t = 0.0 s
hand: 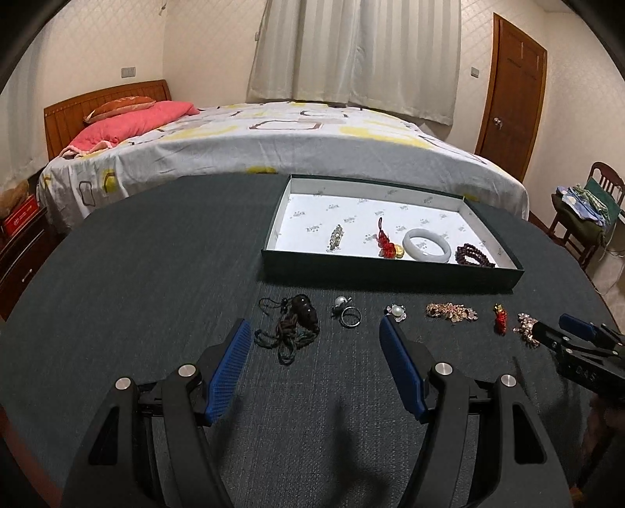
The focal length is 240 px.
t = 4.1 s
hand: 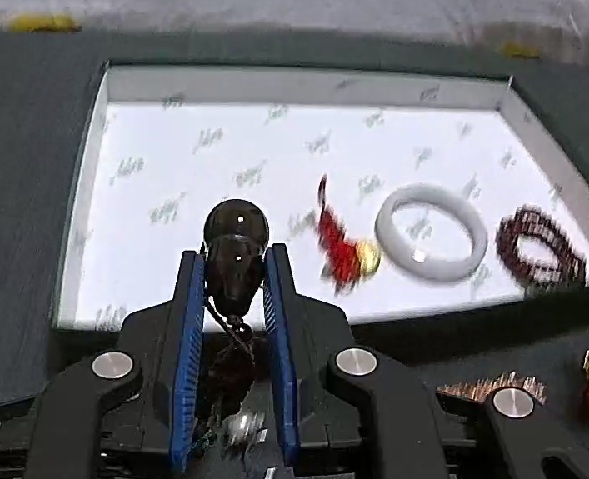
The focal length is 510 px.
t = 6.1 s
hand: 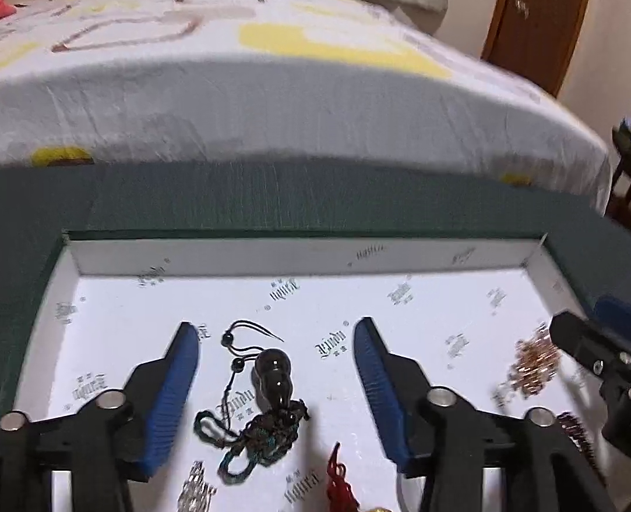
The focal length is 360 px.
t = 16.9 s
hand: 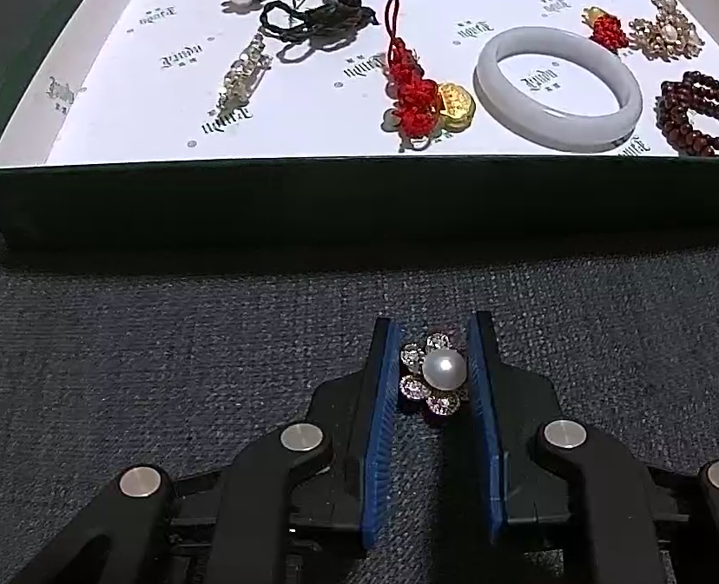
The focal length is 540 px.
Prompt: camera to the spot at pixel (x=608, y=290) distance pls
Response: Approximately 14.5cm.

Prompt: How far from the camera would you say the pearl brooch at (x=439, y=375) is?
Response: Maybe 12.6cm.

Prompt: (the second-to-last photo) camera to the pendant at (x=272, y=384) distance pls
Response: The depth is 15.1cm.

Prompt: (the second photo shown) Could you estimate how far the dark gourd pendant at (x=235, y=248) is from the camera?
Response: Approximately 12.3cm.

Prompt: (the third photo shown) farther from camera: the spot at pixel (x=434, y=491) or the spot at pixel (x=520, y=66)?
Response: The farther one is the spot at pixel (x=520, y=66).

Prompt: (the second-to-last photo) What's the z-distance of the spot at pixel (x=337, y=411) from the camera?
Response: Somewhere near 15.9cm.

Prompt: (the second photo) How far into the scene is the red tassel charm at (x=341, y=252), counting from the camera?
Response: Its depth is about 27.1cm.

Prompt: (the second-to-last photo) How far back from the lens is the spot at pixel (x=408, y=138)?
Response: Its depth is about 36.6cm.

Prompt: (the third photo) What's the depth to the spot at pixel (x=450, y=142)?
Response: Approximately 37.9cm.

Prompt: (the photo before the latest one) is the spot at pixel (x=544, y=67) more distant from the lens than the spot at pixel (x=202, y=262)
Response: yes

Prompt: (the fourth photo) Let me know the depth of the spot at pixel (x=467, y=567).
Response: Estimated at 10.8cm.

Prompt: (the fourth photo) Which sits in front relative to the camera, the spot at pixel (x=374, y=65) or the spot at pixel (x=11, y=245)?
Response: The spot at pixel (x=11, y=245) is closest.

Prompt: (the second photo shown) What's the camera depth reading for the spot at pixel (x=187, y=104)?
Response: Around 34.7cm.

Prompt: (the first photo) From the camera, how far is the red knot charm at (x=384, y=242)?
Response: About 28.7cm.

